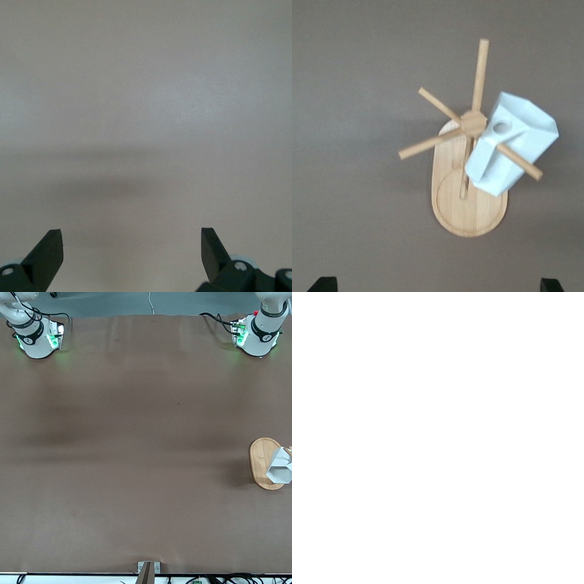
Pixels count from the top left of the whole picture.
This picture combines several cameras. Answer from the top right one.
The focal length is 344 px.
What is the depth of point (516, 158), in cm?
34.9
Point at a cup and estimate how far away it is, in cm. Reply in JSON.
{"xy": [519, 142], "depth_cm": 36.6}
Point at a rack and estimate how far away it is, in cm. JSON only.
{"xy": [471, 208], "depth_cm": 62.2}
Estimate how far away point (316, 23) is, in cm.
61.6
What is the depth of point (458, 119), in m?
0.41
